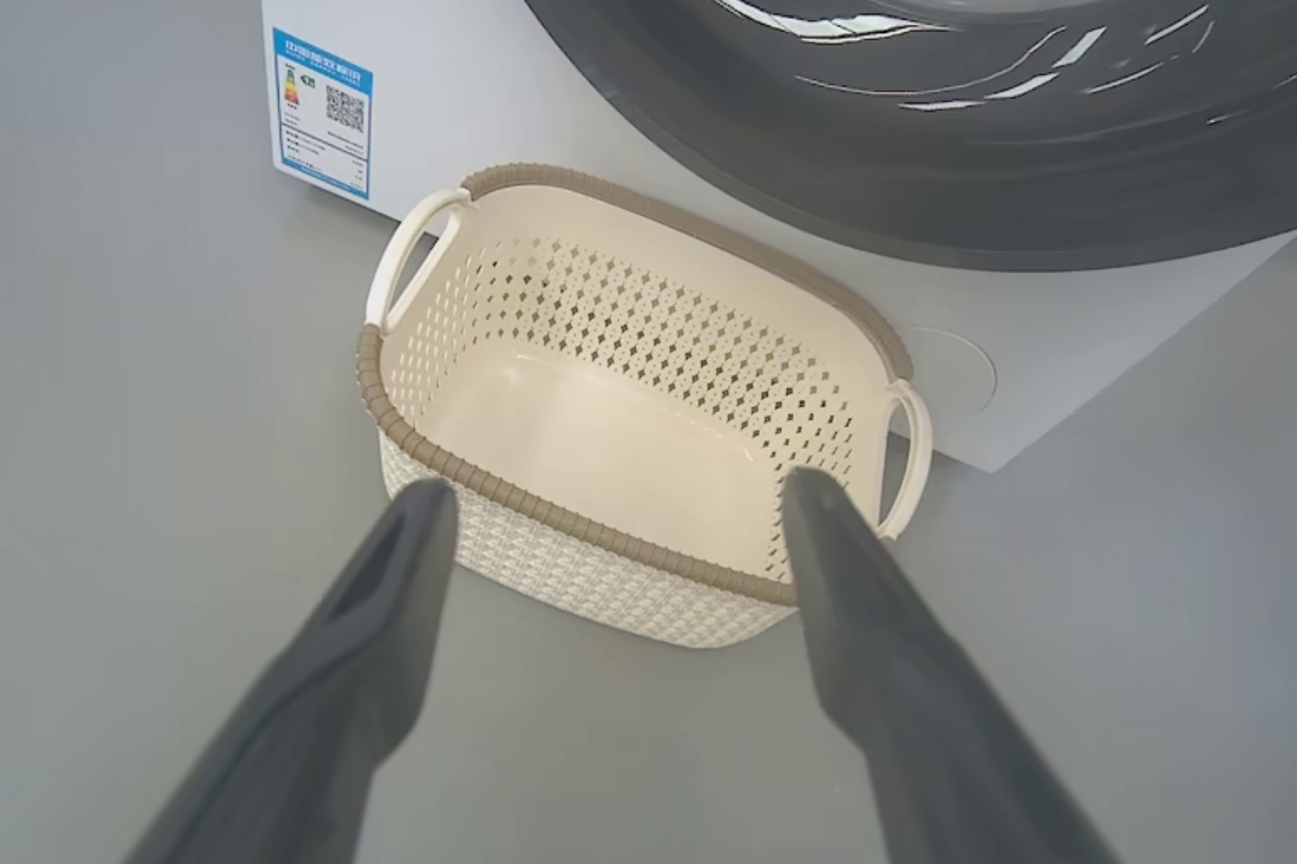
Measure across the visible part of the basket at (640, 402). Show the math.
True size ≈ 22.8 cm
Edges: (561, 606), (711, 223)
Size in the image = √((711 − 561)² + (606 − 223)²) = 411 px
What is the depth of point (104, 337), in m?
0.455
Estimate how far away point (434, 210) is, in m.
0.414
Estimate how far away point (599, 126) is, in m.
0.452
